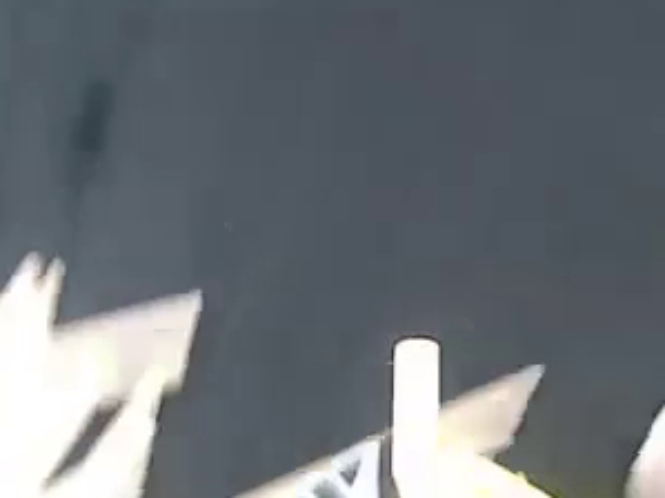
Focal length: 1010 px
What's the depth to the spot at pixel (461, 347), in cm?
Approximately 33.0 cm.
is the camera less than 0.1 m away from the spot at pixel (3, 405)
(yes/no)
no
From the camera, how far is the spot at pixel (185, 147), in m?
0.341 m or so.
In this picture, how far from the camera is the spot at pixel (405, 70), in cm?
Maybe 36.4 cm.
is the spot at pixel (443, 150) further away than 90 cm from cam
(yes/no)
no
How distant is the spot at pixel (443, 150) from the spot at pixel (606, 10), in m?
~0.092 m
